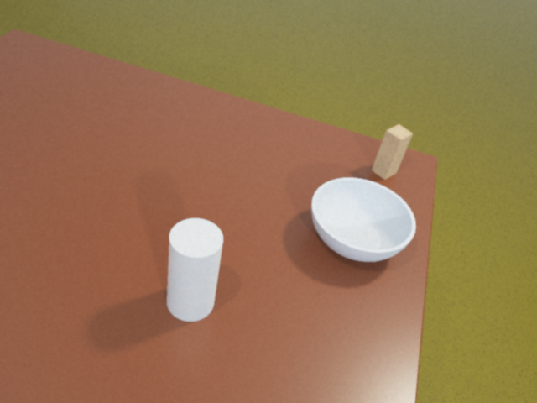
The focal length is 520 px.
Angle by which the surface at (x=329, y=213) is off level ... 43°
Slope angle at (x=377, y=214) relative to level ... 48°
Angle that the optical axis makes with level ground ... 42°
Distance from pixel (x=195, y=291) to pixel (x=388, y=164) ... 29.1cm
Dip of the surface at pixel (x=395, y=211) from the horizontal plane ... 69°
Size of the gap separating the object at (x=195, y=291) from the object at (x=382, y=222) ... 10.9cm
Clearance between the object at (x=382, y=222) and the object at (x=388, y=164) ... 6.1cm
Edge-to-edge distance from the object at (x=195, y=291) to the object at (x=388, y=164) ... 26.0cm
